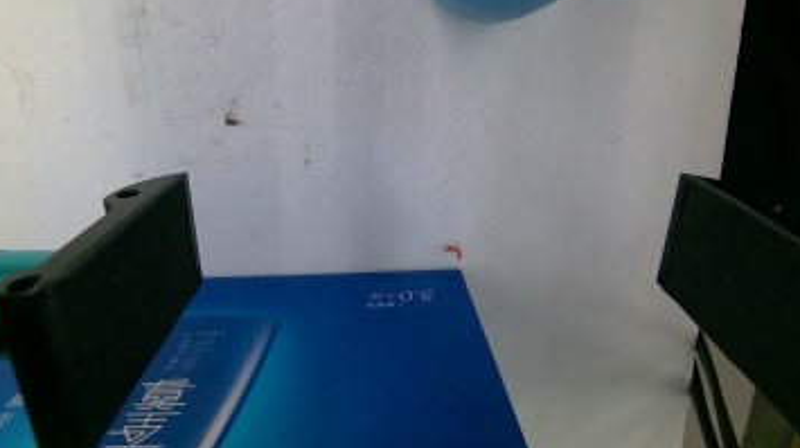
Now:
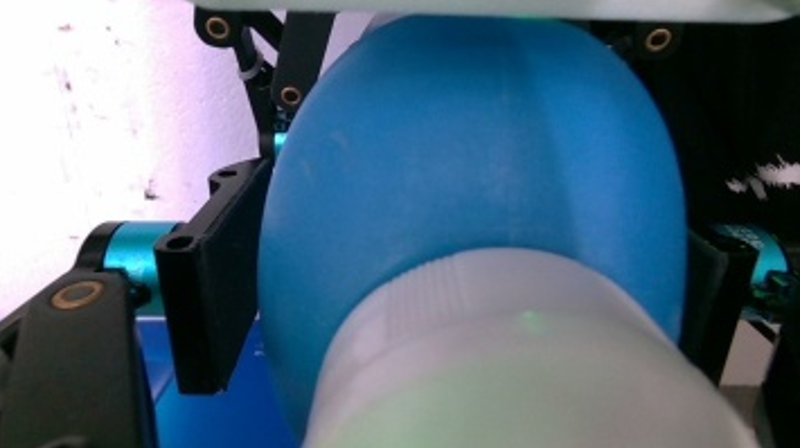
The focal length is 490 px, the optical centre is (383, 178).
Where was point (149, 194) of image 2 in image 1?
[231, 119]
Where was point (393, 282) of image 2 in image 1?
out of view
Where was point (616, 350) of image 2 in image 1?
out of view
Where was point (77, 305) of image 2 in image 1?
on the gripper
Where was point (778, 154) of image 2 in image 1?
out of view
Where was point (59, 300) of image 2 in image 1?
on the gripper
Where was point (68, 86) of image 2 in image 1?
out of view
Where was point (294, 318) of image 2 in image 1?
moved
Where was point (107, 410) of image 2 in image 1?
on the gripper
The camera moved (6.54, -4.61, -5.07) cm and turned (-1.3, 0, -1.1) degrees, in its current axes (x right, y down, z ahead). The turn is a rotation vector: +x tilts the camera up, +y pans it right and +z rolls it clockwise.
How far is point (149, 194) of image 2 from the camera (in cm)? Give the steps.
In image 1: (231, 119)
Lens distortion: small
With the camera's turn undone = (231, 119) rotated by (1.3, 0, 1.1) degrees = (232, 105)
Disparity in y = 105 - 194 = -89 px
Pixels from centre = 105 - 178 = -73 px
Depth = (focal length · move down - pixels from centre · move ahead) / disparity = (490 · (-4.61) - (-73) · (-5.07)) / (-89) = (-2258.9 - 370.11) / (-89) = -2629.01 / (-89) = 29.5 cm
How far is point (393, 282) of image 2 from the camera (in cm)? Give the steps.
In image 1: out of view, so can't triangulate
Depth ≈ 6.9 cm
